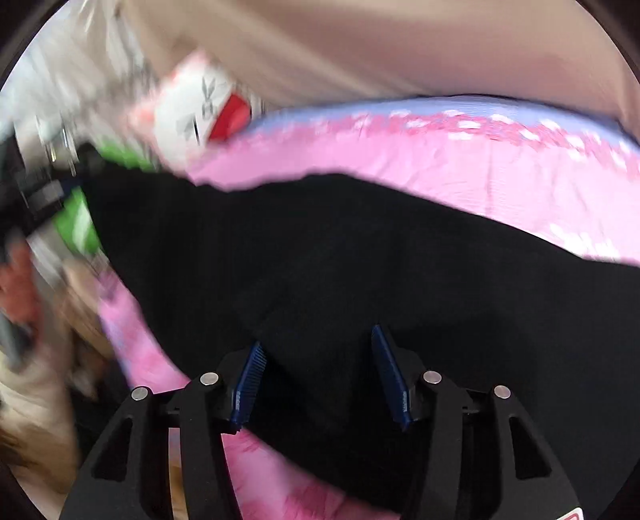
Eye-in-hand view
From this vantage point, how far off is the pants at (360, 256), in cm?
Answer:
Around 16.0 cm.
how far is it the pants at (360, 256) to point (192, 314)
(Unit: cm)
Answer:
Around 12.1 cm.
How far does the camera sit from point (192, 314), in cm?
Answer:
Around 15.2 cm.
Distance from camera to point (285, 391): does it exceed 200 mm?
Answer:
No.
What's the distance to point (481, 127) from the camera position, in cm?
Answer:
Around 27.5 cm.
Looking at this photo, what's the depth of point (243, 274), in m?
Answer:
Around 0.160 m.
